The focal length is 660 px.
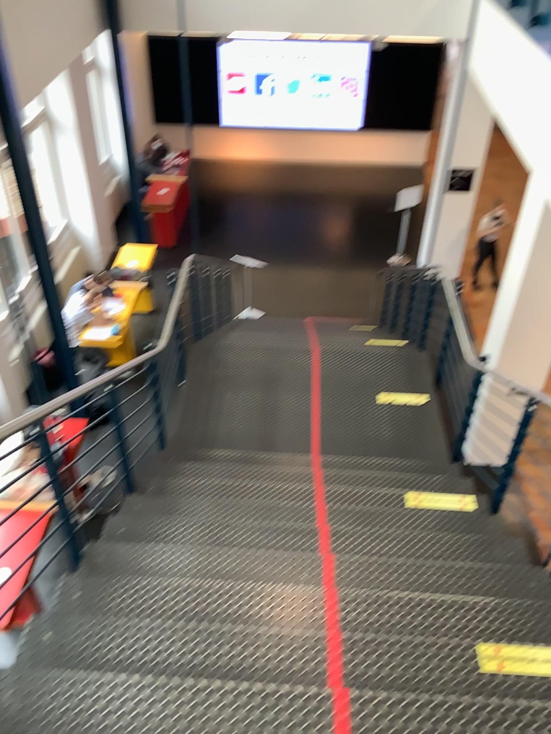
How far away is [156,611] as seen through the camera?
2604 millimetres

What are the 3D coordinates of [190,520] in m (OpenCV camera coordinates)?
(-0.46, 0.84, 3.59)

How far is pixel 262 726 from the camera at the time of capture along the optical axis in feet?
6.55

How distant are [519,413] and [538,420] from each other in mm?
194

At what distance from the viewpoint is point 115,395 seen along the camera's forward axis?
394cm

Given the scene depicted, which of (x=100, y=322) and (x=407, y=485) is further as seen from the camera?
(x=407, y=485)

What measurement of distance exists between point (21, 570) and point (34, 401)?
79 cm

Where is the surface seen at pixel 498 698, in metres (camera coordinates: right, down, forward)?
(0.72, 1.08, 2.15)

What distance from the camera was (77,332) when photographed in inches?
115

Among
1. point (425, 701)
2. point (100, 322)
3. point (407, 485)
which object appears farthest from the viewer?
point (407, 485)

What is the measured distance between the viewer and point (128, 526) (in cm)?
348

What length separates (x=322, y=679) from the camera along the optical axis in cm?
219

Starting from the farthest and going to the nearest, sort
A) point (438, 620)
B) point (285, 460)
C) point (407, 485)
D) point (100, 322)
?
point (285, 460), point (407, 485), point (100, 322), point (438, 620)

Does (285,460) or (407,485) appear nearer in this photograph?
(407,485)

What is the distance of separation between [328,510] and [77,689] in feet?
6.55

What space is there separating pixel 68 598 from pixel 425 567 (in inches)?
62.9

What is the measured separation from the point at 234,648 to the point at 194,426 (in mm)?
2674

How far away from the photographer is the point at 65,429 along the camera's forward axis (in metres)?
3.07

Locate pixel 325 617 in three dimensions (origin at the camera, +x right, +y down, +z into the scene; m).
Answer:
(0.15, 0.73, 1.93)

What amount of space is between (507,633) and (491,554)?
73 centimetres

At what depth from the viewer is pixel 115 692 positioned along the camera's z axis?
2076mm

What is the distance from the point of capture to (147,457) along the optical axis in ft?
15.2

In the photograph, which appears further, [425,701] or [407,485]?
[407,485]
